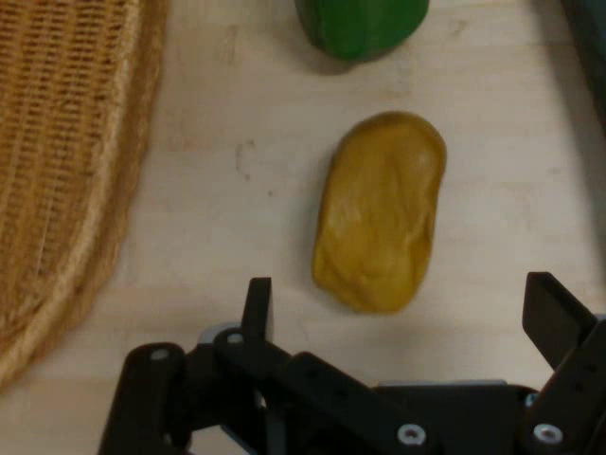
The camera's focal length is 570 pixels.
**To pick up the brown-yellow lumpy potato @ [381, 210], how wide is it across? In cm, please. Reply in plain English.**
The brown-yellow lumpy potato @ [381, 210] is approximately 5.2 cm in width.

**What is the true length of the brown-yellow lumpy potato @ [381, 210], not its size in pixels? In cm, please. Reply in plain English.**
The length of the brown-yellow lumpy potato @ [381, 210] is about 9.6 cm.

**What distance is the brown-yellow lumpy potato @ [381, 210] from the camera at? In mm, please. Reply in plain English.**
The camera sees the brown-yellow lumpy potato @ [381, 210] at a depth of 260 mm.

